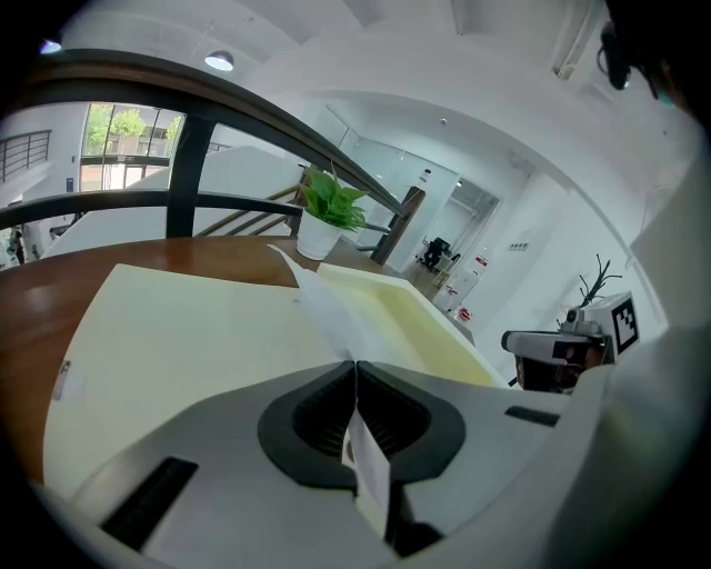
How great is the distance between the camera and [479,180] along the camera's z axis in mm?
2372

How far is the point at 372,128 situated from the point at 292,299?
4.46 metres

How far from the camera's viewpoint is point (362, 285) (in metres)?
0.31

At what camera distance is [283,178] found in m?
1.83

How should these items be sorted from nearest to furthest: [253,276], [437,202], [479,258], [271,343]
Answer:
[271,343], [253,276], [479,258], [437,202]

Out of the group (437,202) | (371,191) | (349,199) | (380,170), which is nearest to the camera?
(349,199)

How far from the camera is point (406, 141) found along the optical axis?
277.4 centimetres

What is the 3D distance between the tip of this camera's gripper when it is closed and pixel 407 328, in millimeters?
227

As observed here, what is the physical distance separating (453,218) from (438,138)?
1.81 meters

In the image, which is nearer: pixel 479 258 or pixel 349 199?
pixel 349 199

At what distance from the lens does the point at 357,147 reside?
3.34m

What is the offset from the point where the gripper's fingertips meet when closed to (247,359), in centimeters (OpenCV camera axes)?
(-11.3, 2.2, 2.8)

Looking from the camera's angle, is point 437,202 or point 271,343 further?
point 437,202

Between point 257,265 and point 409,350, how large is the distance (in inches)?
12.09

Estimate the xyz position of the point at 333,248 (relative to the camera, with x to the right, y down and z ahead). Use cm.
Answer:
(-6.8, -10.8, 52.8)

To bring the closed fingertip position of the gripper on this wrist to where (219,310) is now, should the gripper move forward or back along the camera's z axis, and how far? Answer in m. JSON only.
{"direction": "forward", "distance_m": 0.051}

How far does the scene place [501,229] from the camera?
2.34 m

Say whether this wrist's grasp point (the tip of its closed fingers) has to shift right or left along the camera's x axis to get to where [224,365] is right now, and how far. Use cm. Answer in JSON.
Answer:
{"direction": "left", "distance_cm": 12.7}

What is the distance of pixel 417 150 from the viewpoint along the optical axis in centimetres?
274.5

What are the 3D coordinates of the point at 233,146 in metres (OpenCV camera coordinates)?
(-1.246, -1.402, 1.207)

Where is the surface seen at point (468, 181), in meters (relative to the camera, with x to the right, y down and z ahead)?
(2.136, -1.900, 2.529)

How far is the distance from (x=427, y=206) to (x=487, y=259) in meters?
1.53

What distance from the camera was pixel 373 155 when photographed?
3221 mm

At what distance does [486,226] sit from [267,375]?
3554mm

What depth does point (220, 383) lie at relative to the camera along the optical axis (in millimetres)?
106

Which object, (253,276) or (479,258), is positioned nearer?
(253,276)

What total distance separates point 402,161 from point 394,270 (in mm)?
2327
